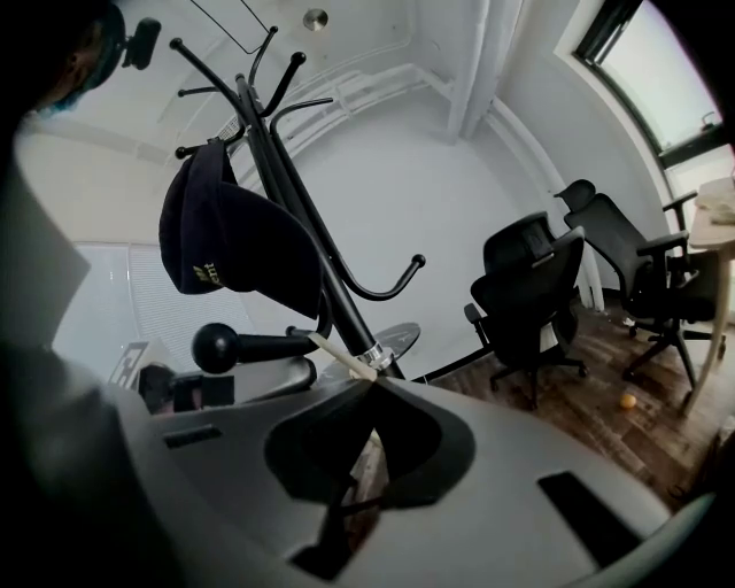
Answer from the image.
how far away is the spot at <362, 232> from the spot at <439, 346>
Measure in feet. 4.2 feet
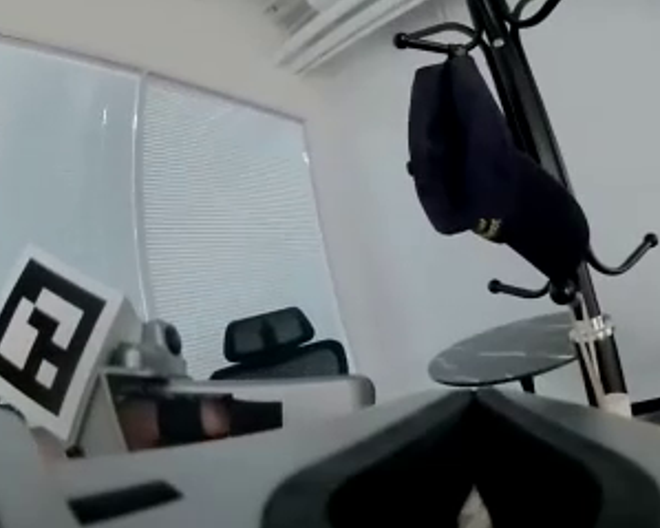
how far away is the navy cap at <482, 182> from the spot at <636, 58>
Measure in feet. 5.8 feet
